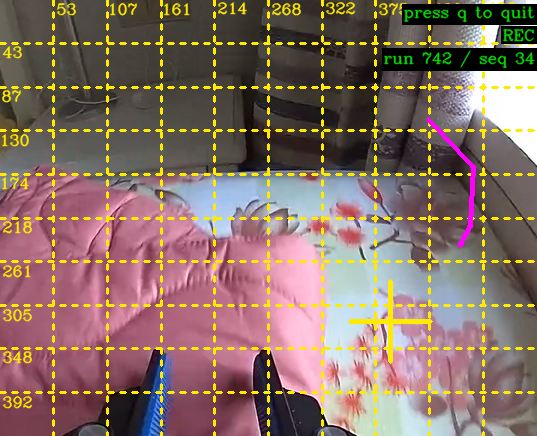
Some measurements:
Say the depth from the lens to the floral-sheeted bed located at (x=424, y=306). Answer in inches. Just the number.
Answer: 7.9
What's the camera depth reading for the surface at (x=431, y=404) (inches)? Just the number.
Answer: 6.2
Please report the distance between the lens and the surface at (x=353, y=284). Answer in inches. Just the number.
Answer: 8.4
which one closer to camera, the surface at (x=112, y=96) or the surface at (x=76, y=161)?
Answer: surface at (x=76, y=161)
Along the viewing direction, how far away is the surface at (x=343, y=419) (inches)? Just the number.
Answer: 6.0
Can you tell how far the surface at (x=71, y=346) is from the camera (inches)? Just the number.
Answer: 5.1
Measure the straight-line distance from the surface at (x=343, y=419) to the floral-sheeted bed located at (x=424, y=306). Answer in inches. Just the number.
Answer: 3.3
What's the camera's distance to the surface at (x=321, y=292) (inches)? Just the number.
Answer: 6.6
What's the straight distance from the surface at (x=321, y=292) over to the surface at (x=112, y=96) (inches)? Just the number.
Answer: 32.3
